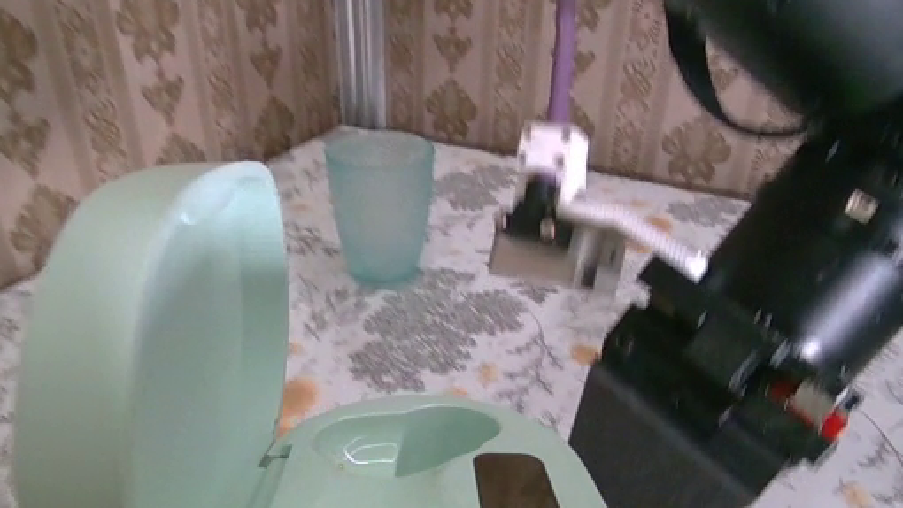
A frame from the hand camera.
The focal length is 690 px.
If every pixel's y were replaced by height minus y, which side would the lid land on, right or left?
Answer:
left
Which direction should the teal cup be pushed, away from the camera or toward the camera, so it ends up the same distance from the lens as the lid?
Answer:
toward the camera
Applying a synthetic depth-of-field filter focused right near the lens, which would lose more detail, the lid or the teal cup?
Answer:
the teal cup
